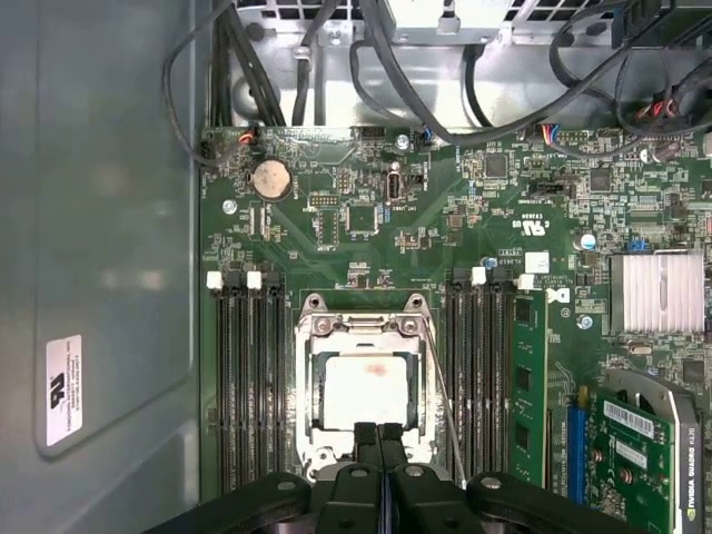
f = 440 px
Prompt: Would it be wrong to say the silver heatsink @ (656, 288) is in the left half of the picture?
Response: Yes

Prompt: To reach the green board @ (507, 199) from the image centre, should the gripper move towards or away from the image's right edge?
Response: Towards

